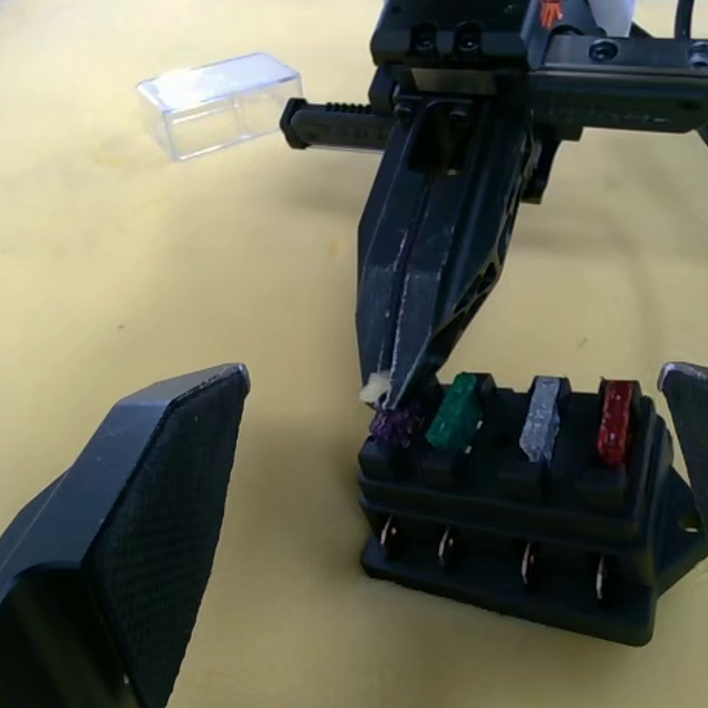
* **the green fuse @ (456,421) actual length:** 0.7 inches
